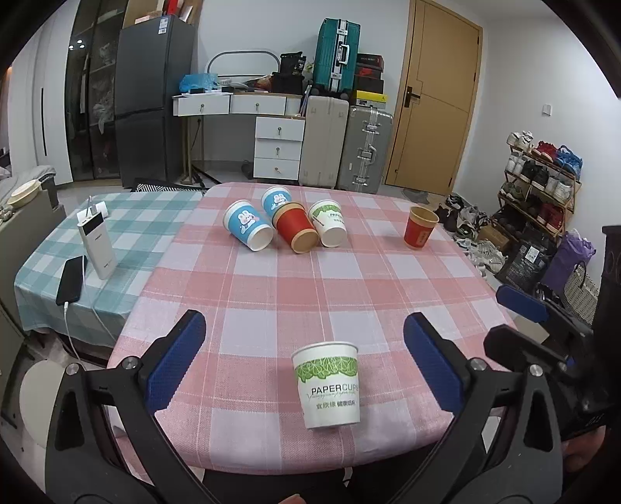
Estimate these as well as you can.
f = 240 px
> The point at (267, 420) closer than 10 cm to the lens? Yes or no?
No.
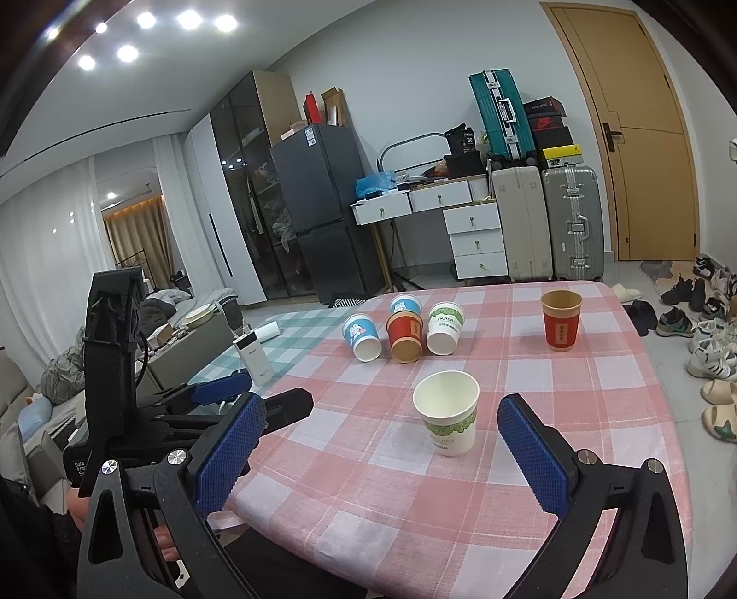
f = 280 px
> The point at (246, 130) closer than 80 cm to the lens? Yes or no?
No.
